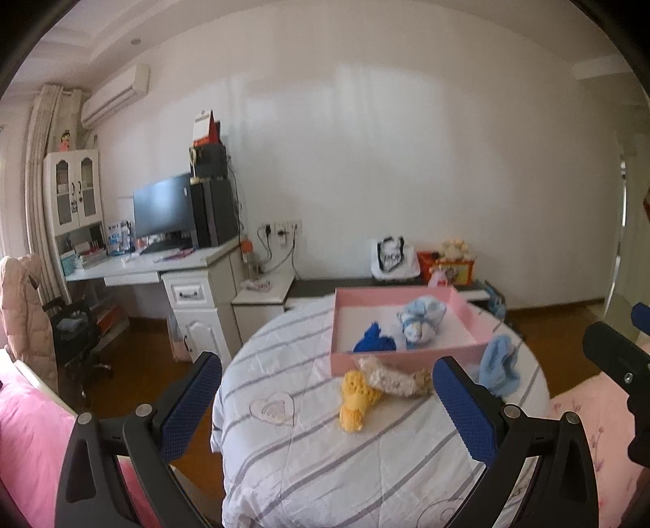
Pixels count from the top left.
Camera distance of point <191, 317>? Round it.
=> approximately 62 inches
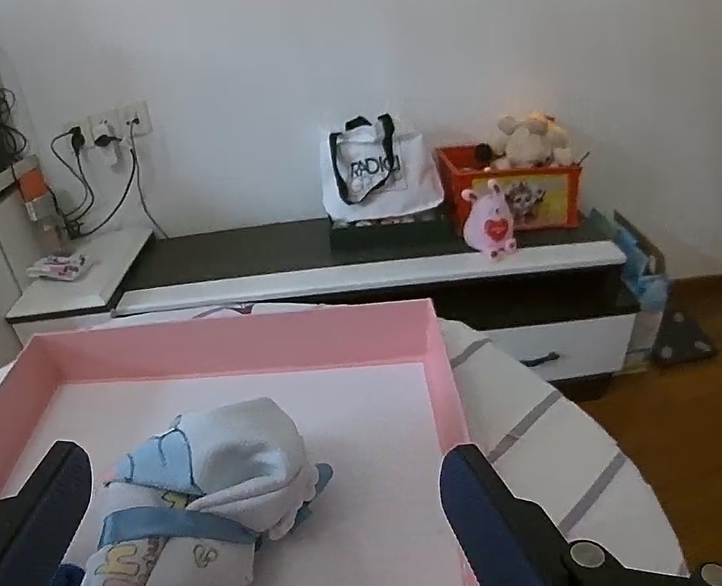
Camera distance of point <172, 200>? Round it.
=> approximately 54 inches
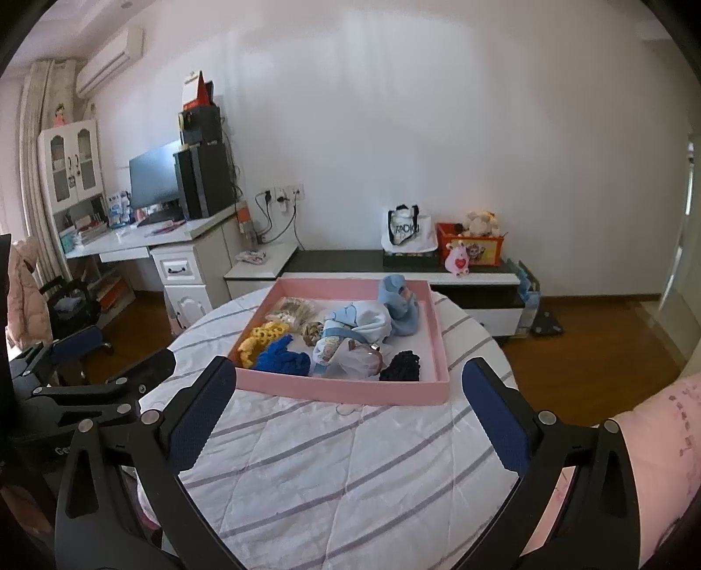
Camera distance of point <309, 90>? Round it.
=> approximately 53 inches
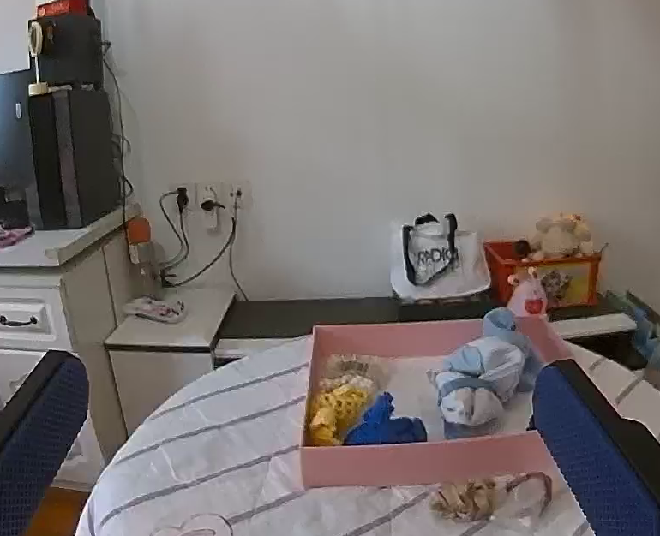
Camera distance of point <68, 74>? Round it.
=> approximately 63 inches
